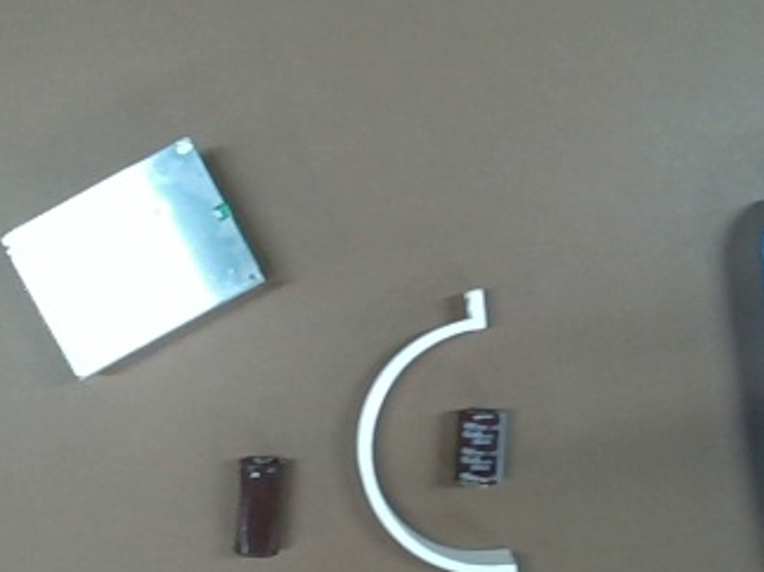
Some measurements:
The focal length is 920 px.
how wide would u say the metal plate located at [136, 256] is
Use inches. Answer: 5.1 inches
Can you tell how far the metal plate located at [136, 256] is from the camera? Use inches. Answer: 22.0 inches
